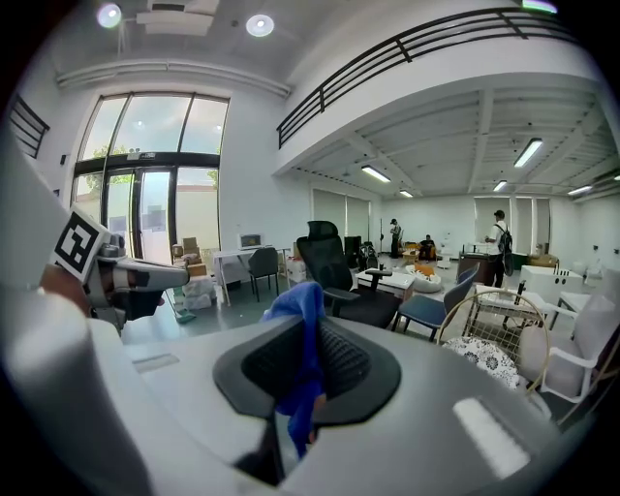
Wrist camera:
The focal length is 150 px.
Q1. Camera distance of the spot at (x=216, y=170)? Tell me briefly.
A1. The estimated depth of the spot at (x=216, y=170) from the camera is 2.625 meters.

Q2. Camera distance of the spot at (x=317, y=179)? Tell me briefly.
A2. The estimated depth of the spot at (x=317, y=179) from the camera is 3.894 meters.

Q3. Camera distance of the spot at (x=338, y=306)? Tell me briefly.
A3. The estimated depth of the spot at (x=338, y=306) from the camera is 0.845 meters.

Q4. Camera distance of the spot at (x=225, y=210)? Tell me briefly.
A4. The estimated depth of the spot at (x=225, y=210) from the camera is 2.636 meters.

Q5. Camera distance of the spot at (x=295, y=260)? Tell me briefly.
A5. The estimated depth of the spot at (x=295, y=260) from the camera is 3.085 meters.

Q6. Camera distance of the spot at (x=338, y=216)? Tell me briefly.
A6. The estimated depth of the spot at (x=338, y=216) from the camera is 4.721 meters.

